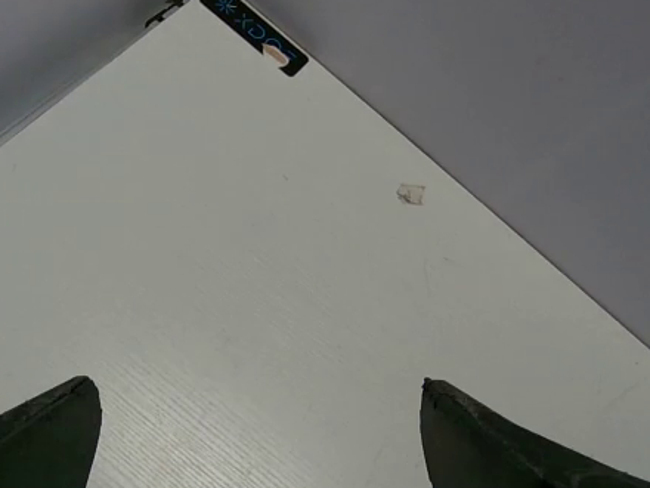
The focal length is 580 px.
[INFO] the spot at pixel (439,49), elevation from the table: 3.5 inches
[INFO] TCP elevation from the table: 10.4 inches
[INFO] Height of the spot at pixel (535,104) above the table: 4.3 inches
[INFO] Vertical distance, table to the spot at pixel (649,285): 2.0 inches
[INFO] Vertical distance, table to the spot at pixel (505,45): 5.1 inches
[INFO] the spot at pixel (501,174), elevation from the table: 1.5 inches
